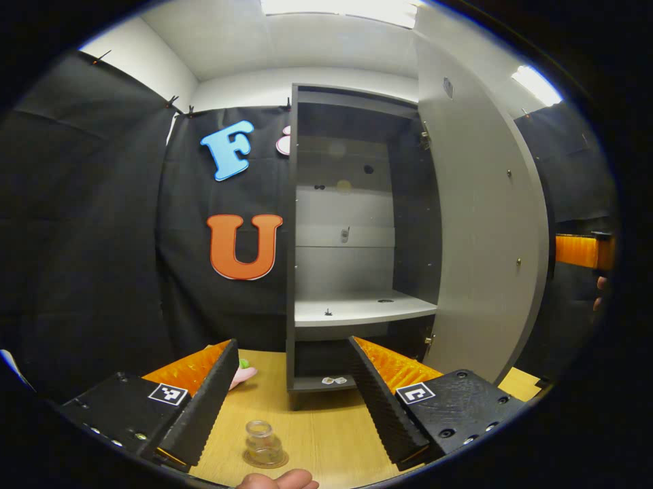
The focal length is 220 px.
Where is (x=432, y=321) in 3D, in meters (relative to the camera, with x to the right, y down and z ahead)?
(0.262, 0.206, 0.450)

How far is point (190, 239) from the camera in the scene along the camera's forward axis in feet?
2.403

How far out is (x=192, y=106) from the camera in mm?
777

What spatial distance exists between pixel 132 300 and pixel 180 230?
1.246 feet

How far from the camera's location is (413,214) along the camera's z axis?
1.906 ft

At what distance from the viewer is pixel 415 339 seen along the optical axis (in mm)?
497

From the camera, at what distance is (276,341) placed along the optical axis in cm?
77.2

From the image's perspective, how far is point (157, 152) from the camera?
637 millimetres

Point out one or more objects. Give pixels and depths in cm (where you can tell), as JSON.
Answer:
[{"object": "dark cabinet", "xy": [292, 272], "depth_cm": 37.5}, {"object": "small clear bottle", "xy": [264, 440]}, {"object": "table", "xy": [332, 435]}]

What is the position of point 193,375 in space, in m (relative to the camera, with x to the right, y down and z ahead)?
(-0.065, 0.077, 0.076)

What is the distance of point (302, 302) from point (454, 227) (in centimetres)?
40.7

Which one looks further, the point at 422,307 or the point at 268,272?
the point at 268,272

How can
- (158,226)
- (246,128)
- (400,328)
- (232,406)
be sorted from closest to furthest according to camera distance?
(232,406)
(400,328)
(158,226)
(246,128)

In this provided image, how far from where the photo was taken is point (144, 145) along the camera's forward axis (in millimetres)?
556

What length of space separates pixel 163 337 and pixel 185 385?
3.045 ft

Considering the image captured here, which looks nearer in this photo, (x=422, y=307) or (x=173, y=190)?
(x=422, y=307)

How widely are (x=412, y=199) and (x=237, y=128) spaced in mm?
835

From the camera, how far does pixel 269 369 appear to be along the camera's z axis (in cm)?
62.2
